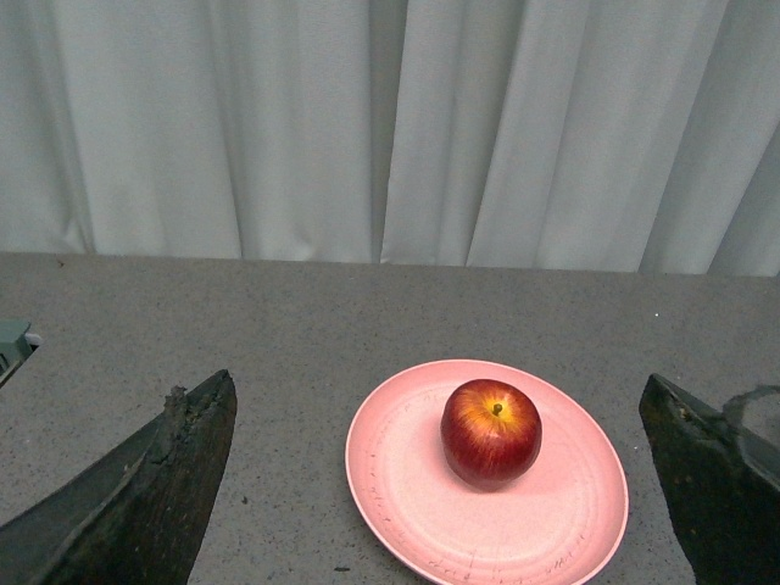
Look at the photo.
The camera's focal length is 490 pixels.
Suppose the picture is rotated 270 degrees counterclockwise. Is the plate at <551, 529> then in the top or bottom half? bottom
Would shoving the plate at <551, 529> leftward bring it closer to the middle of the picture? yes
